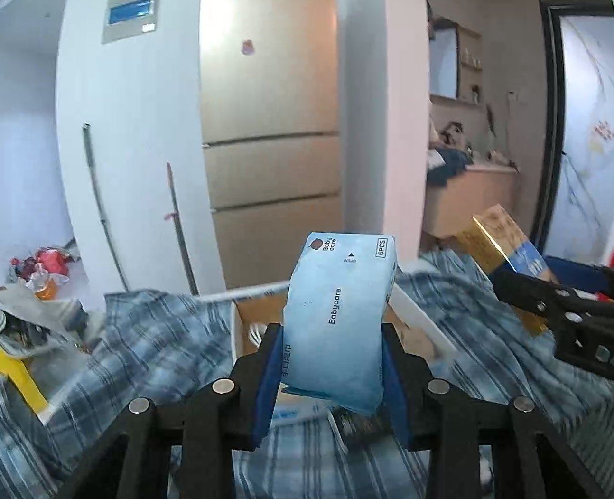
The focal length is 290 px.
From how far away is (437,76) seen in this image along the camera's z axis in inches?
66.21

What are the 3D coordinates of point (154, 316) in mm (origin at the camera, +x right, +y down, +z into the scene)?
(-243, 104, 408)

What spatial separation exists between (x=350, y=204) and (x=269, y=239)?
0.72 metres

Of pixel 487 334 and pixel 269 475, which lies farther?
pixel 487 334

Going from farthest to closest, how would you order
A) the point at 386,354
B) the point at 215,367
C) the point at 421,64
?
1. the point at 421,64
2. the point at 215,367
3. the point at 386,354

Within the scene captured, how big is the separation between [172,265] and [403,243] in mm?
1320

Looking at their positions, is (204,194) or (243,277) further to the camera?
(204,194)

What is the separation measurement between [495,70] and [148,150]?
2.43 m

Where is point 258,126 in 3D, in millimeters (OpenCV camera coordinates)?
(-182, -448, 993)

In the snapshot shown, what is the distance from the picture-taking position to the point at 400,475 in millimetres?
196

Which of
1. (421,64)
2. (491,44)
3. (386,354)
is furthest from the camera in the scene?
(491,44)

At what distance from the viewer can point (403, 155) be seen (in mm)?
1276

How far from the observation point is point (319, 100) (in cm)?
100.9

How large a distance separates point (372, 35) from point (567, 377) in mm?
1507

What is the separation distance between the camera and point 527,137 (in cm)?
150.2

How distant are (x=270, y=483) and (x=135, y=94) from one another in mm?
1672

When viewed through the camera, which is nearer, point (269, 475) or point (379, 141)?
point (269, 475)

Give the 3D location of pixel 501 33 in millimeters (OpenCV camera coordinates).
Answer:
(1424, -1670, 1378)

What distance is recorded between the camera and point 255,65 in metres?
0.89

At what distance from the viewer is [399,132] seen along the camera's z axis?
4.017 feet

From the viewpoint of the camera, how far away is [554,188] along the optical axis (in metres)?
1.43

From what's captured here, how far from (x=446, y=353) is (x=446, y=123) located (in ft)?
6.23

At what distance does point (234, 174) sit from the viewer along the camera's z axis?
103.8 centimetres
